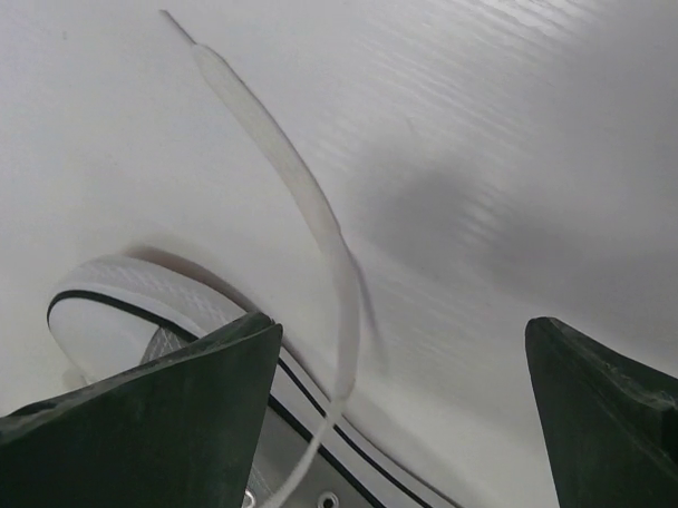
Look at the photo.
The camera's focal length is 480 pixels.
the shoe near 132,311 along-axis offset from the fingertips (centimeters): 2.9
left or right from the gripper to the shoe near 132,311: left
